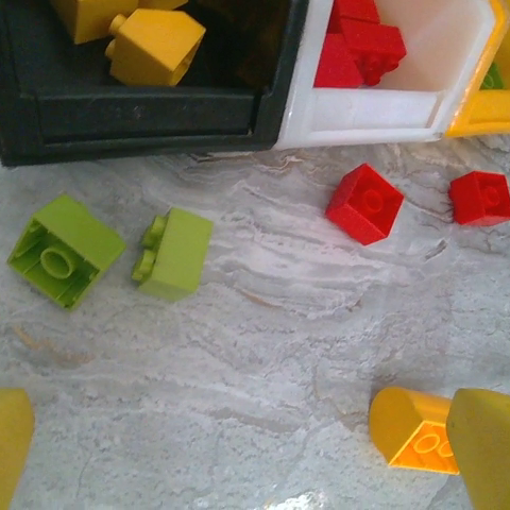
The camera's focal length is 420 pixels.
> In the picture, does the yellow brick at column 151, row 52 sit to the left or to the right of the jaws of the gripper?
a: left b: right
a: left
> For the white bin at column 411, row 106, the stationary target, which direction must the green lego at column 64, row 250 be moved horizontally in the image?
a: right b: left
a: right
> Thinking about the green lego at column 64, row 250, would the white bin at column 411, row 106 need to go farther away from the camera or closer to the camera to end up in the same spot?
a: closer b: farther
a: closer
> The location of the white bin at column 411, row 106: how do I move the orange lego at column 406, row 419 there, using the camera's left/right, up/down and forward/back?
a: 1.7cm right; 16.1cm up; 3.3cm forward b: 1.7cm right; 16.1cm down; 3.3cm forward
a: 1.7cm right; 16.1cm up; 3.3cm forward
> Tell me whether the yellow brick at column 151, row 52 needs to go down or up in the image to reach the orange lego at column 406, row 419.
a: up b: down
b: down
> To get the green lego at column 64, row 250 onto the yellow brick at column 151, row 52, is the required image direction down or up?
a: down b: up
b: up
